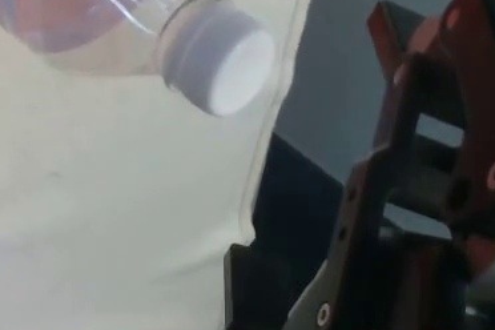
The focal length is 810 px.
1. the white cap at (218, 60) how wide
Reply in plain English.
3.2 cm or so.
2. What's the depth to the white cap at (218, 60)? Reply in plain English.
23.9 cm from the camera.
